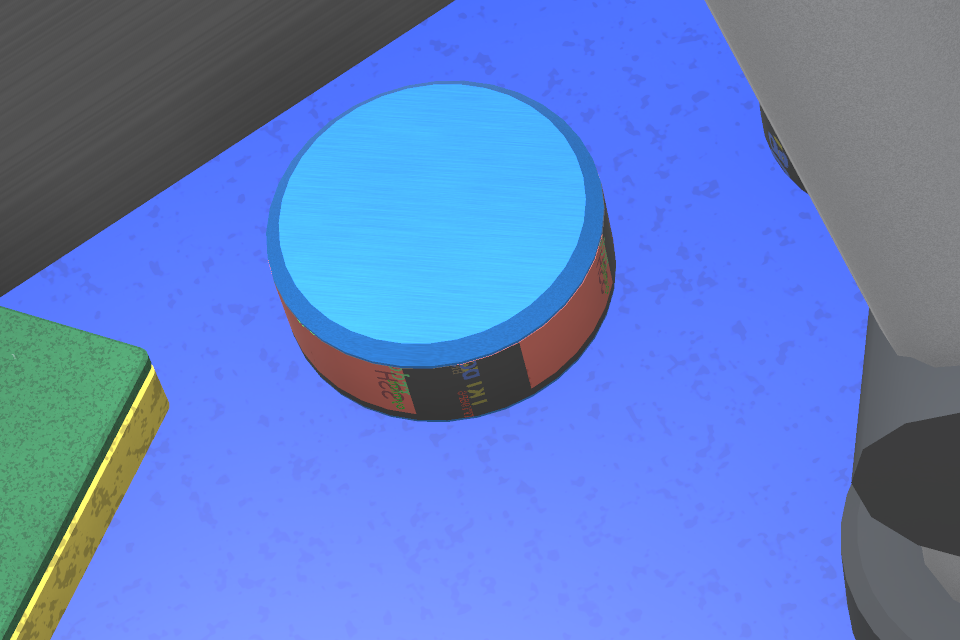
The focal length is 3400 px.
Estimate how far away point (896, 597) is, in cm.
76.8
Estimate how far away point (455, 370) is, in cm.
82.5
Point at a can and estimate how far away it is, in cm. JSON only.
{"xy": [442, 250], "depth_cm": 83.5}
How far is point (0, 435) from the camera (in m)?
0.835
